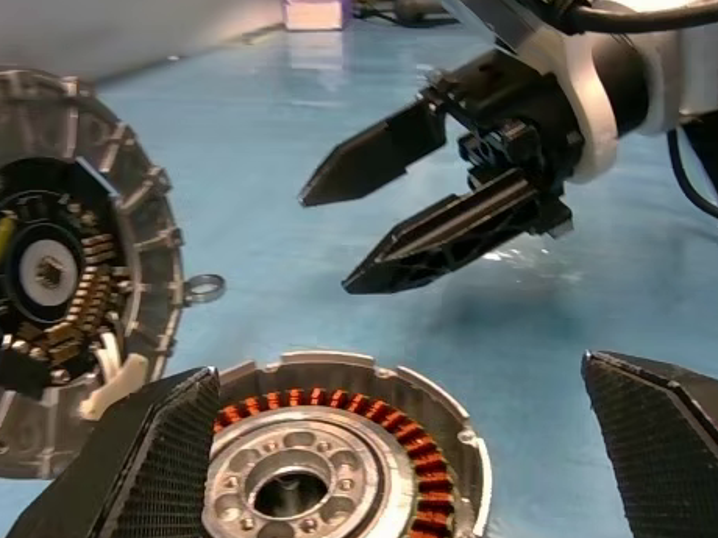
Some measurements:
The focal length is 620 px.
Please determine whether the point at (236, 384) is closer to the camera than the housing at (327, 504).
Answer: no
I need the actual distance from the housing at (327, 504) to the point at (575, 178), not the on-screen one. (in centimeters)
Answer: about 16.2 cm
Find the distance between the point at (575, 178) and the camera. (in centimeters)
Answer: about 23.8 cm
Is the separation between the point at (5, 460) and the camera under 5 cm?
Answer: no
